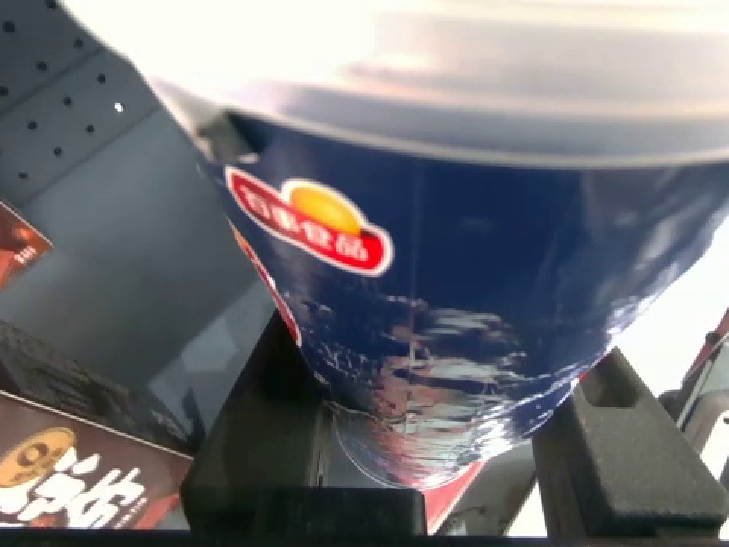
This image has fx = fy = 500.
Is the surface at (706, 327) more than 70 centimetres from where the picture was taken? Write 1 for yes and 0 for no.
0

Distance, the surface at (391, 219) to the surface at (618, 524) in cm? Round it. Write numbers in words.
Five centimetres

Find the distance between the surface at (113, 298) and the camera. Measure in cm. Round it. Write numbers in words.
Thirty-one centimetres

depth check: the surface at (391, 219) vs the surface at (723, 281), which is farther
The surface at (723, 281)

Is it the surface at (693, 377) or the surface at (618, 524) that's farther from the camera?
The surface at (693, 377)

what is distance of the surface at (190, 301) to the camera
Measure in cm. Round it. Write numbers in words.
Thirty centimetres

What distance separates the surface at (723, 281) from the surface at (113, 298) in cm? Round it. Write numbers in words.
Fifty centimetres

